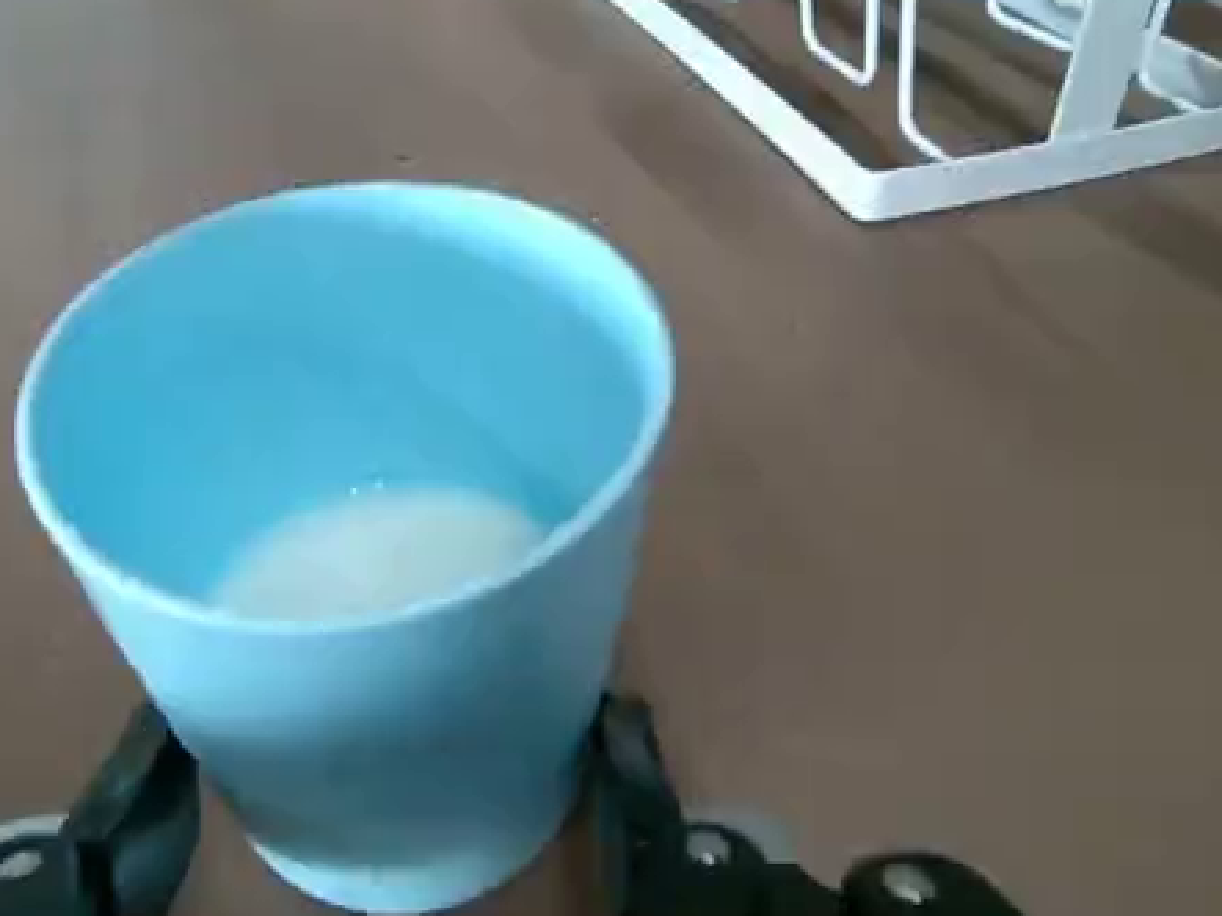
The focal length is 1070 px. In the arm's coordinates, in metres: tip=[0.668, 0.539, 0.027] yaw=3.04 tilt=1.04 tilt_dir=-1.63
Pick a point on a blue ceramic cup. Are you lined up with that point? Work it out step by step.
Blue ceramic cup: at (351, 531)
Going straight down, the gripper lands at: (414, 806)
Gap right in the picture ≈ -0.006 m
Gap up in the picture ≈ 0.023 m
Picture right, in the arm's axes = (cos(yaw), sin(yaw)) = (cos(3.04), sin(3.04)) = (-0.995, 0.101)
Picture up, in the arm's axes = (-sin(yaw), cos(yaw)) = (-0.101, -0.995)
Move = gap right · picture right + gap up · picture up = -0.006 · (-0.995, 0.101) + 0.023 · (-0.101, -0.995) = (0.004, -0.023) m
Goal = tip + move = (0.668, 0.539) + (0.004, -0.023) = (0.672, 0.516) m
Length of the move = √(0.004² + (-0.023)²) = 0.023 m
Lined up (within 0.02 m)? 0.023 ≥ 0.02, so no
